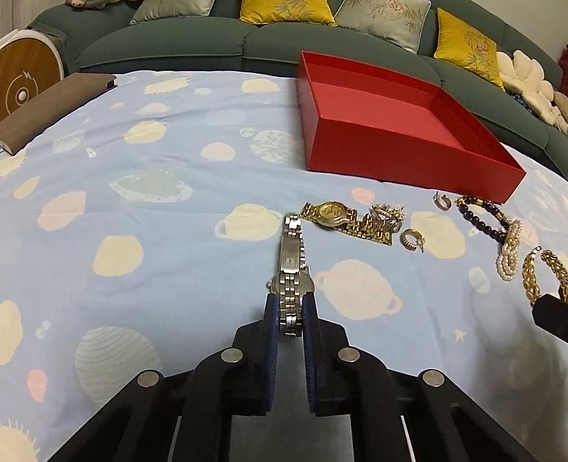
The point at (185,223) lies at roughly 168 millimeters from the camera.
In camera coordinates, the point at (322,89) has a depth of 353 millimeters.
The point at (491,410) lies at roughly 101 millimeters from the camera.
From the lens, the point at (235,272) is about 150 millimeters away.
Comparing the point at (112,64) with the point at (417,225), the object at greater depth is the point at (112,64).
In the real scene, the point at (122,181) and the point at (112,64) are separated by 951 millimeters, point to point.
